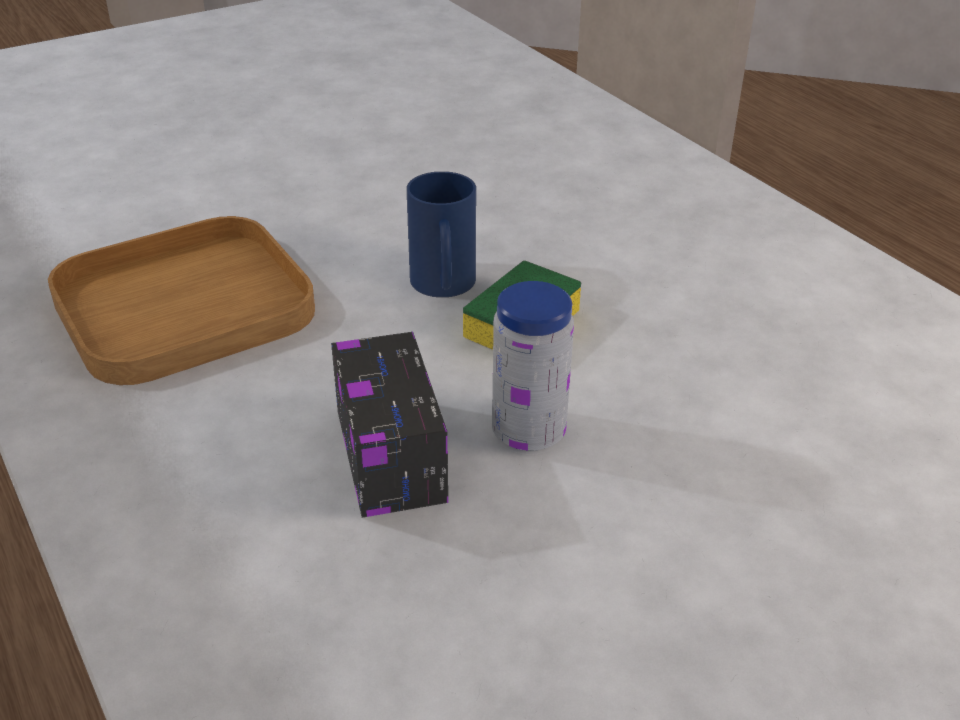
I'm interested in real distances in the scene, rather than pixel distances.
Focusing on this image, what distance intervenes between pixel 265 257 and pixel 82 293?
0.617ft

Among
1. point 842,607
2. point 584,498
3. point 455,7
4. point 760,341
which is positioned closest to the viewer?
point 842,607

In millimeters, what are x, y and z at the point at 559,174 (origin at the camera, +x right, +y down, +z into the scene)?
(97, -226, 1306)

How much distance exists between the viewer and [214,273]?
1120 millimetres

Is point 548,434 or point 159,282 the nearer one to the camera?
point 548,434

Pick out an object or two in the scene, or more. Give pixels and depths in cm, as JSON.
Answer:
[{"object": "box", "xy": [390, 424], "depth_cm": 81.9}, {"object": "tray", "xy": [179, 299], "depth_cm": 108.2}]

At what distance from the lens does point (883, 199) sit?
2737mm

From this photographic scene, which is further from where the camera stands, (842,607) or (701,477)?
(701,477)

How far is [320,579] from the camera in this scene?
79.7 cm

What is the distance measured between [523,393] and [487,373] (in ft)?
0.43

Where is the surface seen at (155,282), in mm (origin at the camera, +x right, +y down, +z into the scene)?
(-335, -80, 1106)

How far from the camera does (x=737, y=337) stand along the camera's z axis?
3.421ft

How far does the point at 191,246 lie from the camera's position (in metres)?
1.16

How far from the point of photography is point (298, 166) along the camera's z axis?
4.323 ft

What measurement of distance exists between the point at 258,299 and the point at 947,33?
2.79 meters

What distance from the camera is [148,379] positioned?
0.98 m

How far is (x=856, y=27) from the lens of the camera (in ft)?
10.61

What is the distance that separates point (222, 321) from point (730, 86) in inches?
56.32
